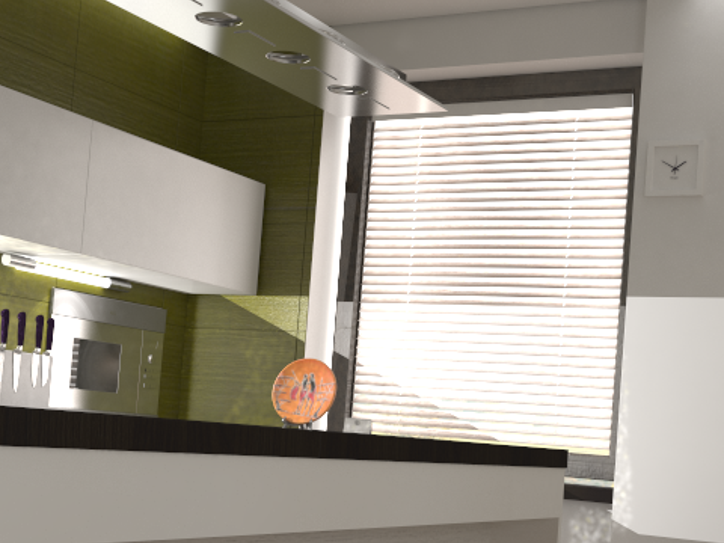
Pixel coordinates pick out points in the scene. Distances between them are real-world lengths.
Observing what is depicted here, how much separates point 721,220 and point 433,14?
4.40 feet

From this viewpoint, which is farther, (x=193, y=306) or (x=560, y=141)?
(x=193, y=306)

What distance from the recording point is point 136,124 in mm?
5017

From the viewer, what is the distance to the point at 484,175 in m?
14.8

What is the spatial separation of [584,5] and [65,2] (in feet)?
5.87

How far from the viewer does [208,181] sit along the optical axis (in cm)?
486

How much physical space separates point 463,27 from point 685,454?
1736mm

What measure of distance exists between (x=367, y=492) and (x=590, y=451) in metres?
12.7

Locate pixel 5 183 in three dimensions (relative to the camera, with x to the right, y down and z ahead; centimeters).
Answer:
(-105, -26, 392)

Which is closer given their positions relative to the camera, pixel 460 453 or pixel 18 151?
pixel 460 453

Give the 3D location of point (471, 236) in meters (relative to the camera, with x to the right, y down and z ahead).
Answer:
(0.40, -0.13, 5.01)

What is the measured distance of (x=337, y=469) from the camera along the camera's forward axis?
8.68 ft

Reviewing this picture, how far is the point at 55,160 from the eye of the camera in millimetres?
4109

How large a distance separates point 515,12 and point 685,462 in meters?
1.70

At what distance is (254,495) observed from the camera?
7.78 feet

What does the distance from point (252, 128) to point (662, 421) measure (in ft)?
6.56

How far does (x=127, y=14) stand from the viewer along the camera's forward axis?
4.97 m

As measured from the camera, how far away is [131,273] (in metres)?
4.70

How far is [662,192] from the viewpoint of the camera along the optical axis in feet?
14.3

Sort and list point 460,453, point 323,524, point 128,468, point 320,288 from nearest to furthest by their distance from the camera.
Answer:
1. point 128,468
2. point 323,524
3. point 460,453
4. point 320,288

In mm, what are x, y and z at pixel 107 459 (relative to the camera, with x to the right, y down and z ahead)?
(-386, 285, 2002)

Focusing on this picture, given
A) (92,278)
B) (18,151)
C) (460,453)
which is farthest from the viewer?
(92,278)

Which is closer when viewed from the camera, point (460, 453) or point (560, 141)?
point (460, 453)
